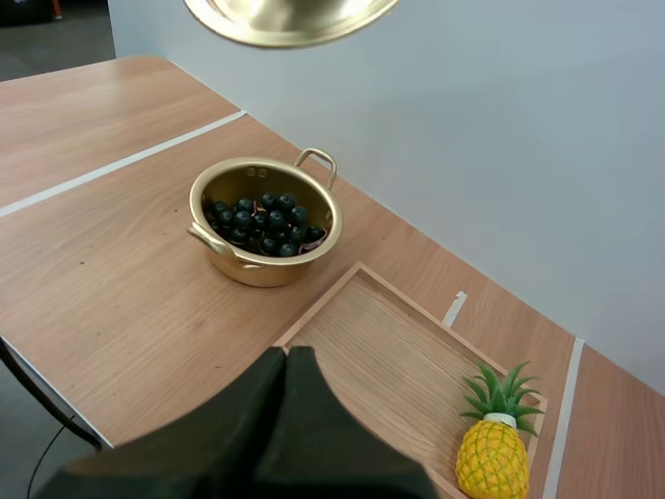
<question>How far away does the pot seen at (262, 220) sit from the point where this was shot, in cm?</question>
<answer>~45.2 centimetres</answer>
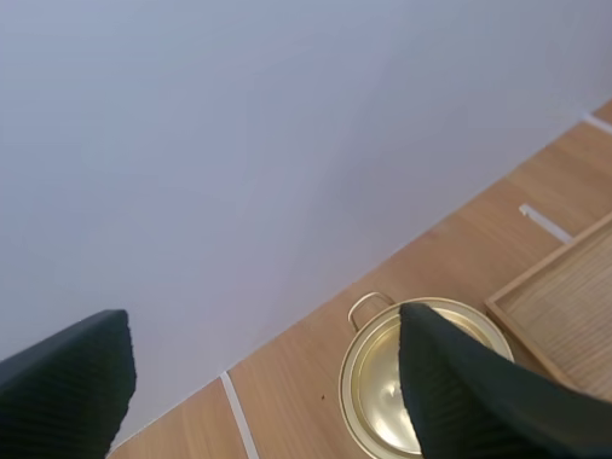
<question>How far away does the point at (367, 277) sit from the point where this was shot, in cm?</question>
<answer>~63.3 centimetres</answer>
